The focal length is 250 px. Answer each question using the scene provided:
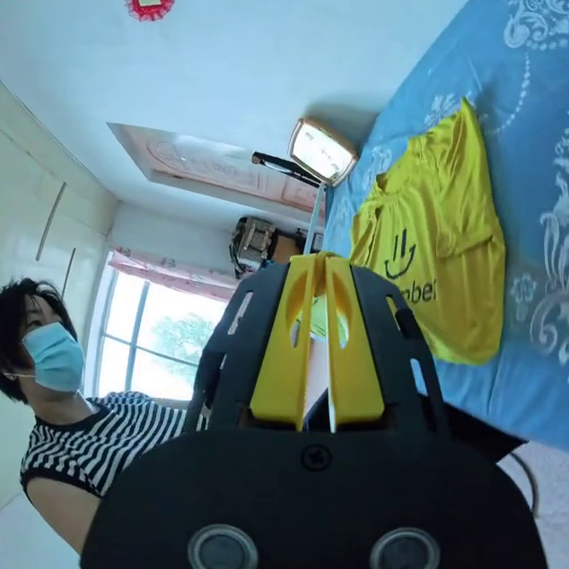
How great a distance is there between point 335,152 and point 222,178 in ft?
5.40

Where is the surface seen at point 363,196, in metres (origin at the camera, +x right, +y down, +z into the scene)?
(0.357, -0.402, 1.070)

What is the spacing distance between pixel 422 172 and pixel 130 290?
475.6 cm

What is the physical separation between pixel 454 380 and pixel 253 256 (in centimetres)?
292.4

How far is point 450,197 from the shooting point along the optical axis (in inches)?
17.37

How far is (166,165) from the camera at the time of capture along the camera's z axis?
8.143 ft

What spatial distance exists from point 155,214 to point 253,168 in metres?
2.56

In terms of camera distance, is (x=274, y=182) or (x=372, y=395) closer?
(x=372, y=395)

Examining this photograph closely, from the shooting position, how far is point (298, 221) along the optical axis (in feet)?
9.87

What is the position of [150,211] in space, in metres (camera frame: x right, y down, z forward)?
(-2.316, -1.185, 3.876)

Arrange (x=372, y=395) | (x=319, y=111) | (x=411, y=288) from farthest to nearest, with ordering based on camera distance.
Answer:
(x=319, y=111)
(x=411, y=288)
(x=372, y=395)

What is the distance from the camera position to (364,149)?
114.4cm

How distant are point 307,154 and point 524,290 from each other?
1.50m

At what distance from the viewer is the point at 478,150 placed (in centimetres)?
34.9

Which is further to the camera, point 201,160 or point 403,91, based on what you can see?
point 201,160

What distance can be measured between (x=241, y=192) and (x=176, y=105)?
154.4cm

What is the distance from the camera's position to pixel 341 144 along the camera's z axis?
47.15 inches

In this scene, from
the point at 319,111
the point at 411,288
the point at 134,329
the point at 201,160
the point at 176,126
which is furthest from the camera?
the point at 134,329

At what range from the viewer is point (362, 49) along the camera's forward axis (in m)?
0.68

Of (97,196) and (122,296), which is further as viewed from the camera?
(122,296)

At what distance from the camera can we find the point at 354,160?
1236 millimetres

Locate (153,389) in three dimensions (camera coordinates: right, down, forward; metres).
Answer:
(-2.397, 1.900, 4.092)

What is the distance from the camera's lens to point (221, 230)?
13.010ft
